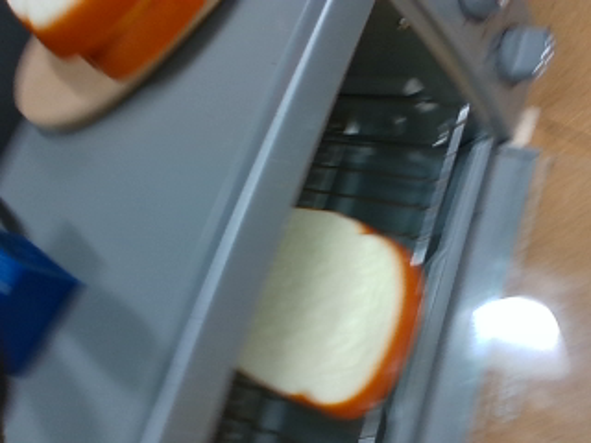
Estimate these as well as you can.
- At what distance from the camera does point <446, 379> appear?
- Roughly 335mm.
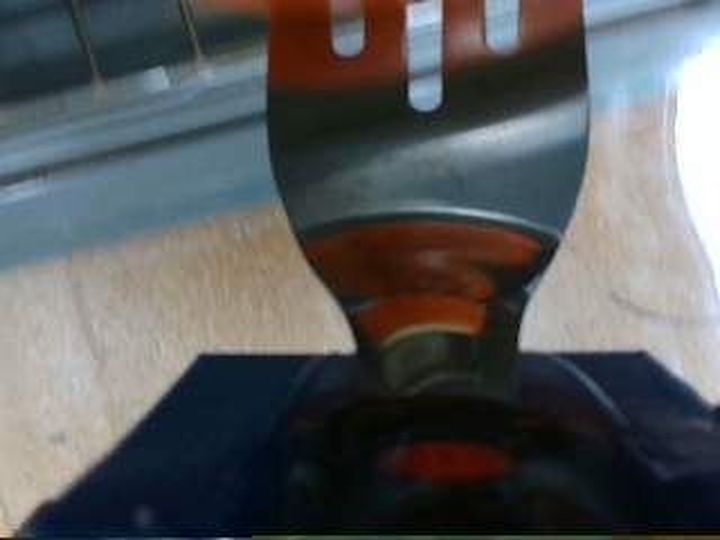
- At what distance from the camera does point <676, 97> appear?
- Roughly 267mm.
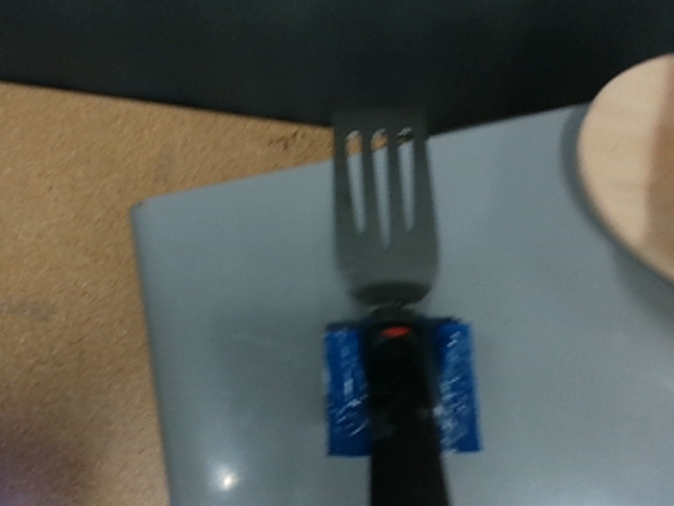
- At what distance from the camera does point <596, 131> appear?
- Roughly 274mm.
